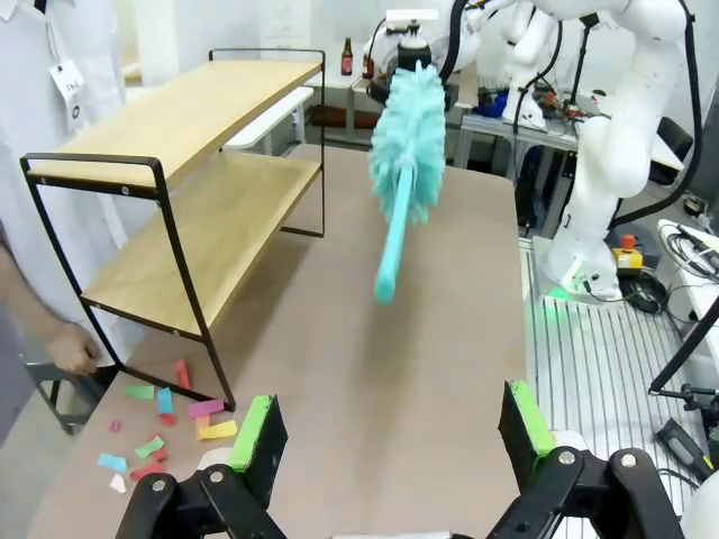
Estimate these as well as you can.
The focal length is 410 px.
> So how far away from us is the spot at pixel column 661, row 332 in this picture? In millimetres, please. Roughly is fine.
831 mm or so.
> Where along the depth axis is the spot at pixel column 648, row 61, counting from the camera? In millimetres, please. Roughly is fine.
Roughly 524 mm from the viewpoint.
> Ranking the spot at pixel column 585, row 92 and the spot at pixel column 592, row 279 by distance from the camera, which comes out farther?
The spot at pixel column 585, row 92 is more distant.
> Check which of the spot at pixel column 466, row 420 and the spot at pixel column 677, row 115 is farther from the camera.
The spot at pixel column 677, row 115 is farther.
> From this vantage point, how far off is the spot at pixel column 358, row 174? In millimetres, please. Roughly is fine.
Looks like 986 mm.
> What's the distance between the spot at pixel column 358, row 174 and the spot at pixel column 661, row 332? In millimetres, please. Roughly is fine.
Roughly 867 mm.
